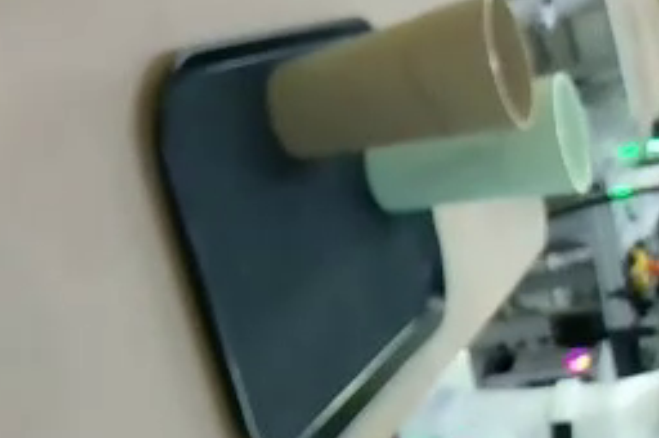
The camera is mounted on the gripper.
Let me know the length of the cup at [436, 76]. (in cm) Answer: 17.1
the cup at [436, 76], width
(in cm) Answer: 6.9
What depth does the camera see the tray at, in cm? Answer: 62.6
